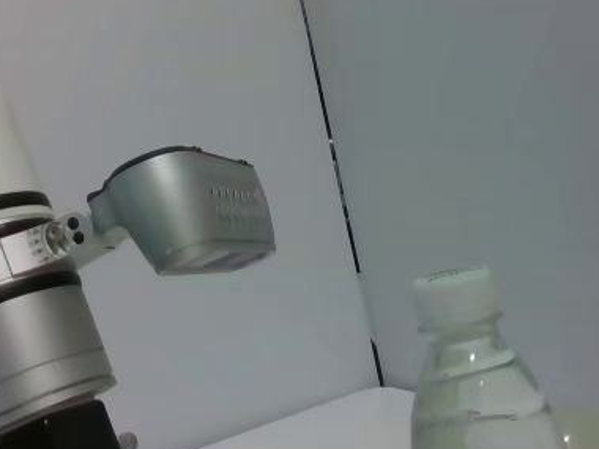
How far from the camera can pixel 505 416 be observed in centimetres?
34.8

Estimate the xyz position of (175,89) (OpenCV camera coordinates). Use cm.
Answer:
(-11.3, -12.5, 88.5)

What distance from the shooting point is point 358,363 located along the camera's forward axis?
95.7cm

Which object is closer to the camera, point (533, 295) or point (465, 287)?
point (465, 287)

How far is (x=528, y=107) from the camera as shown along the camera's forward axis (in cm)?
67.2

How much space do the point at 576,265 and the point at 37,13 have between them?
19.65 inches

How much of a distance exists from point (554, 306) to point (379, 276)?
9.83 inches

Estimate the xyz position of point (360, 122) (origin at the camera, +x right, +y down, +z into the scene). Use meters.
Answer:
(0.057, -0.096, 0.887)

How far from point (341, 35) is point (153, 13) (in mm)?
172

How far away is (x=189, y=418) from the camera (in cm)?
88.6

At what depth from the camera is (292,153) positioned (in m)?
0.93

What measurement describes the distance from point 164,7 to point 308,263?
27.7 centimetres

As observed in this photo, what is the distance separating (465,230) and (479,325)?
1.409 feet

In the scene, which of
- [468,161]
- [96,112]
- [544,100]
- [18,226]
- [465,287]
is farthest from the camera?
[96,112]

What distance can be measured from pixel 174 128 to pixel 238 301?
173 mm

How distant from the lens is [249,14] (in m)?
0.92

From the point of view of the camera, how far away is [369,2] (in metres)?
0.83

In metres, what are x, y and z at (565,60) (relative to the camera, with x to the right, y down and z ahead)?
(0.178, -0.110, 0.630)

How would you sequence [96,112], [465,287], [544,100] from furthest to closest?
[96,112] > [544,100] > [465,287]

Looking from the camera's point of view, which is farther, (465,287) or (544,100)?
(544,100)

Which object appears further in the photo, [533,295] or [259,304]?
[259,304]

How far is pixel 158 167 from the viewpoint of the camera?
1.240ft

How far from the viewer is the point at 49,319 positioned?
0.39 meters
